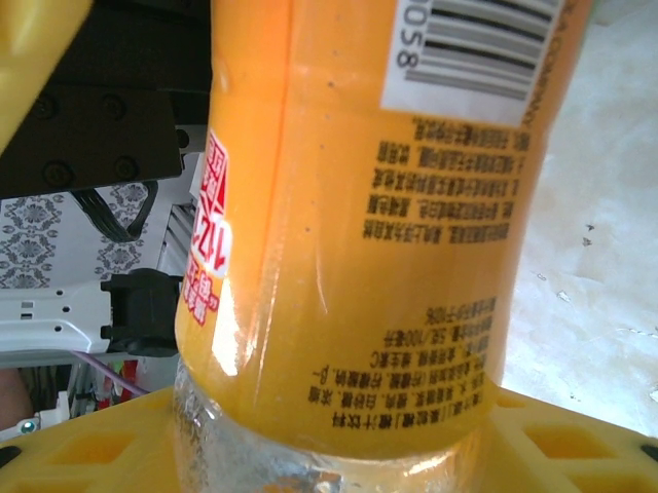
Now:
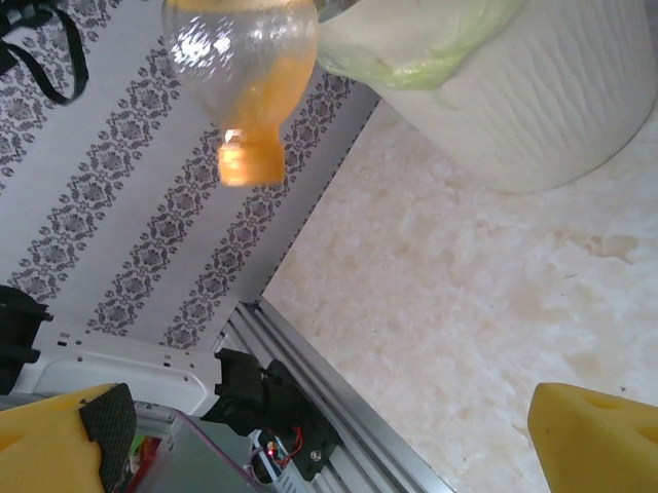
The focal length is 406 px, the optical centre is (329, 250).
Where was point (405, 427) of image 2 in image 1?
hidden
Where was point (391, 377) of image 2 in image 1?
hidden
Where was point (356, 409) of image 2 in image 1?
hidden
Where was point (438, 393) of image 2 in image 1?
hidden
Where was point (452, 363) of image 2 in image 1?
hidden
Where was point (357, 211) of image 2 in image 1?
hidden
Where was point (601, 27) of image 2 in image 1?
out of view
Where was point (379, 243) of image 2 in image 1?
hidden
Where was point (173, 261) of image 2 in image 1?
hidden
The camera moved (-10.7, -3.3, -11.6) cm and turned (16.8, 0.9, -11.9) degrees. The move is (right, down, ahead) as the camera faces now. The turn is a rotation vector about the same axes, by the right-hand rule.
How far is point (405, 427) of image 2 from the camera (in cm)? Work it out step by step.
Match in image 1: hidden, so can't triangulate
Estimated depth ≈ 44.7 cm
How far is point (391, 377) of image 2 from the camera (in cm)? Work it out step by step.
Match in image 1: hidden, so can't triangulate
Estimated depth ≈ 49.0 cm
